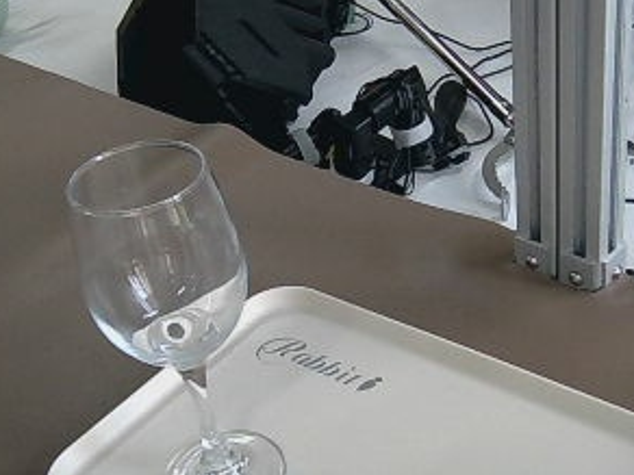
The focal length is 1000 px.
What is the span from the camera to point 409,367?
23.90 inches

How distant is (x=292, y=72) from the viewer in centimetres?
100.5

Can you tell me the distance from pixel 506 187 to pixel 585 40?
39.6cm

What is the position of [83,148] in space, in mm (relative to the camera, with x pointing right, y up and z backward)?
(-211, 80, -913)

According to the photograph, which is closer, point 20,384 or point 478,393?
point 478,393

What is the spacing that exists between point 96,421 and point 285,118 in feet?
1.757

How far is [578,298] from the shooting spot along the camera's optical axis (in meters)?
0.637

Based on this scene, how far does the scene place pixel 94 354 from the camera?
66.8 cm

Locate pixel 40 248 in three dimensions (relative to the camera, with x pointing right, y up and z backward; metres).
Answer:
(-0.216, -0.009, -0.785)

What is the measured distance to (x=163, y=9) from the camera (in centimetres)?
112.4

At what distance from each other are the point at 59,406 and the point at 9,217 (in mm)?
251

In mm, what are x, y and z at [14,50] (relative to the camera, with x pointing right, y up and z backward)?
(-420, 259, -1405)

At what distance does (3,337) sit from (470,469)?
13.65 inches

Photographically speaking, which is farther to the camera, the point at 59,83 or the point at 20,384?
the point at 59,83

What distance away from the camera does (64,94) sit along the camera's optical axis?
101.8cm

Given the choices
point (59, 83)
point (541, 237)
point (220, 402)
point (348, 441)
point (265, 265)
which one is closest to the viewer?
point (348, 441)

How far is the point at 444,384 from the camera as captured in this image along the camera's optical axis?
59.0cm

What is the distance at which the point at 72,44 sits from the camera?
55.11 inches

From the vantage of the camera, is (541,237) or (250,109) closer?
(541,237)

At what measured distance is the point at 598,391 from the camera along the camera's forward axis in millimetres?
571

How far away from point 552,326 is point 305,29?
0.546 metres

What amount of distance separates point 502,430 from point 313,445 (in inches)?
4.19

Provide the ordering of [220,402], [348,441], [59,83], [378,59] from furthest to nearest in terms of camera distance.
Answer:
[378,59] > [59,83] > [220,402] > [348,441]
